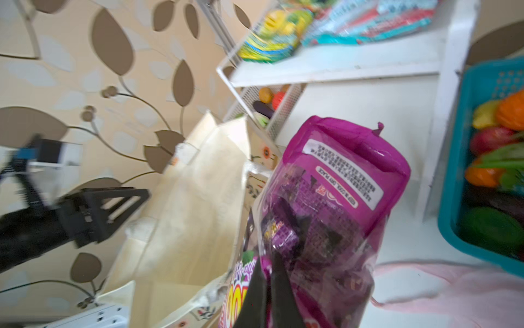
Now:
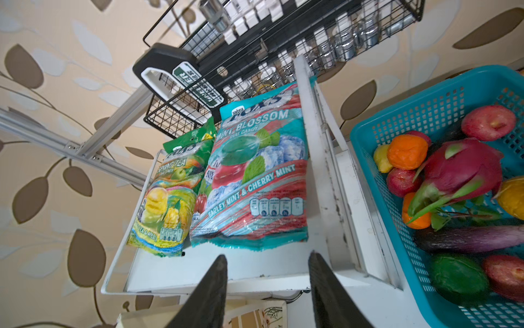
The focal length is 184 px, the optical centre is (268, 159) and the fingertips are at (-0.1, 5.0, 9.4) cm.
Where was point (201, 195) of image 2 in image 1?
[326, 7]
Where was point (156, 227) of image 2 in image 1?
[268, 40]
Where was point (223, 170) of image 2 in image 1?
out of view
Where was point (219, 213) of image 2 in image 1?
[343, 15]
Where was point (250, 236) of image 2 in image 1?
[365, 34]
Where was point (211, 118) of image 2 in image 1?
out of view
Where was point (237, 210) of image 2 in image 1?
[363, 11]
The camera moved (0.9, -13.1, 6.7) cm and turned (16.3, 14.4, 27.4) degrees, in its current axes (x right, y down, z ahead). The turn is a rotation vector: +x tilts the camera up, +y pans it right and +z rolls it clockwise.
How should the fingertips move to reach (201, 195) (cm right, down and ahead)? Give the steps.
Match in image 1: (326, 7)
Lens distortion: small, but non-square pixels can throw off triangulation
Depth ≈ 18.1 cm
Right of the camera = (x − centre x) × depth / focal length = (201 − 268) × 18.1 / 184 = -6.6 cm
Down from the camera = (y − centre y) × depth / focal length = (195 − 159) × 18.1 / 184 = 3.5 cm
From the fingertips = (right, down, depth) − fingertips = (-6.6, 3.5, 18.1) − (-0.1, 5.0, 9.4) = (-6.5, -1.5, 8.7) cm
Between the fingers? no
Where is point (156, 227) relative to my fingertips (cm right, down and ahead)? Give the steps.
Match in image 1: (268, 40)
Lens distortion: small, but non-square pixels can throw off triangulation
Depth ≈ 22.2 cm
Right of the camera ≈ -13.7 cm
Down from the camera ≈ 7.8 cm
From the fingertips = (right, down, depth) − fingertips = (-13.7, 7.8, 22.2) − (-0.1, 5.0, 9.4) = (-13.6, 2.8, 12.8) cm
Between the fingers? no
